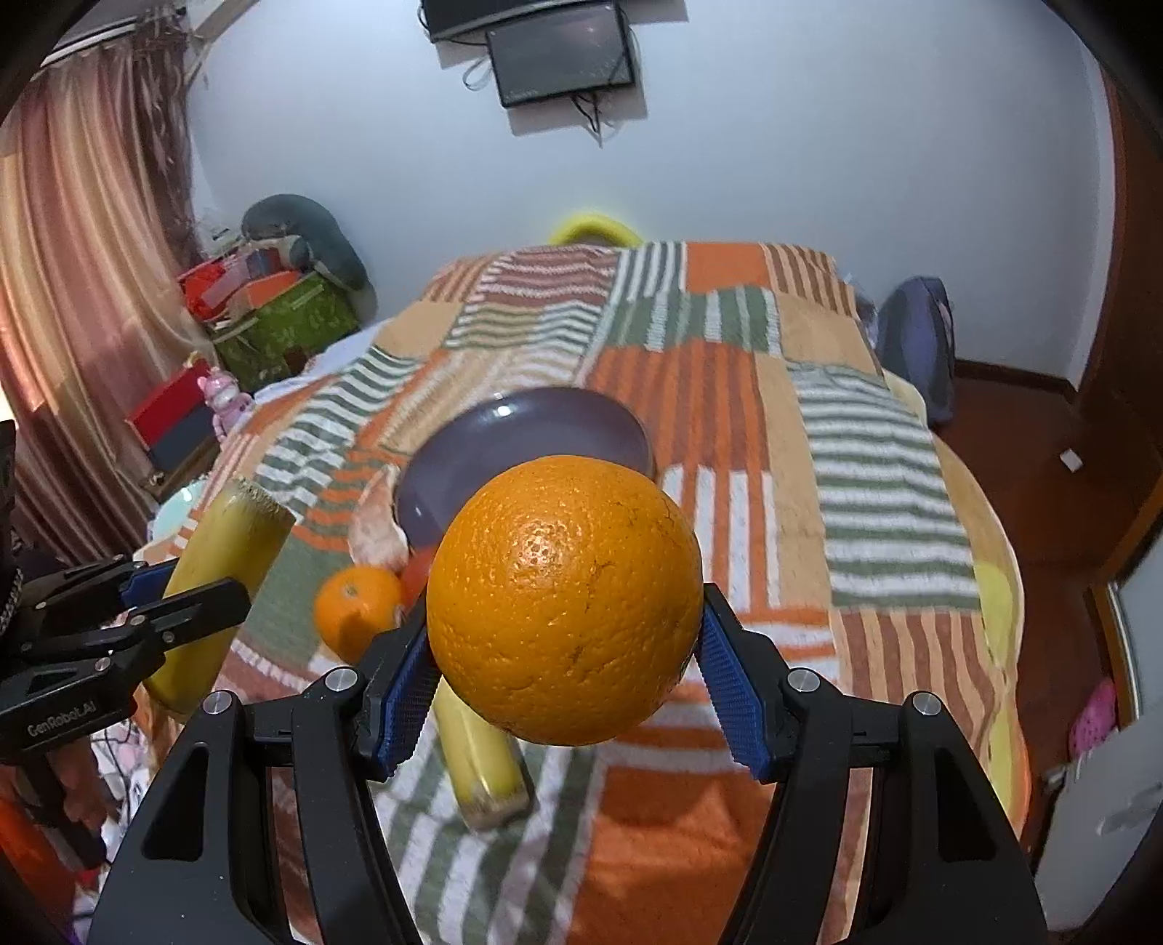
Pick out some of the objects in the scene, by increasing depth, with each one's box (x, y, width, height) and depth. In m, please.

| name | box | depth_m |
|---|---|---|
| red tomato | [400, 546, 38, 65] | 0.230 |
| dark gray plate | [395, 387, 258, 161] | 0.374 |
| pink plush toy | [198, 367, 56, 76] | 0.818 |
| dark blue backpack | [870, 277, 85, 147] | 0.979 |
| green cardboard box | [212, 273, 147, 120] | 1.266 |

